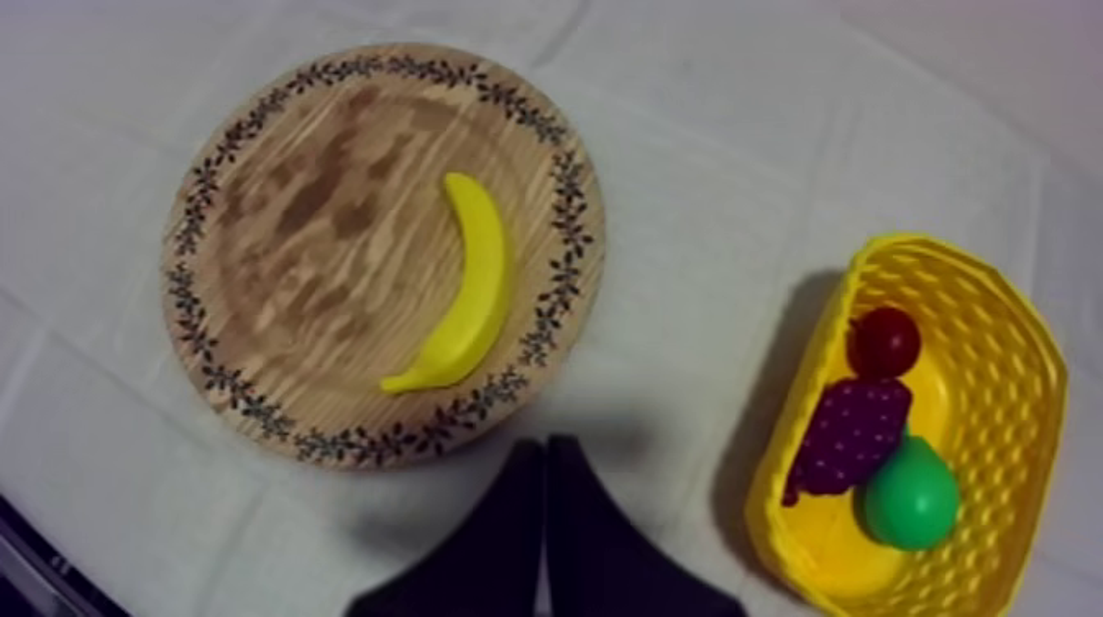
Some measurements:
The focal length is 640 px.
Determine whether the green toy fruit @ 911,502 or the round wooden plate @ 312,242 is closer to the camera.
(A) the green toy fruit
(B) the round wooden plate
(A) the green toy fruit
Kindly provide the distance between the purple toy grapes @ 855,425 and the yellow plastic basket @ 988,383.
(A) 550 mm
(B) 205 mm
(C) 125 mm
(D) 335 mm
(C) 125 mm
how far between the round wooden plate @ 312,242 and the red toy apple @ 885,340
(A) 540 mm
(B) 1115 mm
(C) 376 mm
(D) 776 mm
(C) 376 mm
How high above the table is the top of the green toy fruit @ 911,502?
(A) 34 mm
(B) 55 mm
(B) 55 mm
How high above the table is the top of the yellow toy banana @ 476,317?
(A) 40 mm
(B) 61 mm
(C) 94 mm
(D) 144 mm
(A) 40 mm
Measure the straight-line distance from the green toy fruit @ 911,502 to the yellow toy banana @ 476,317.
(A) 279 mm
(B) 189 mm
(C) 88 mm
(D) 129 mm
(A) 279 mm
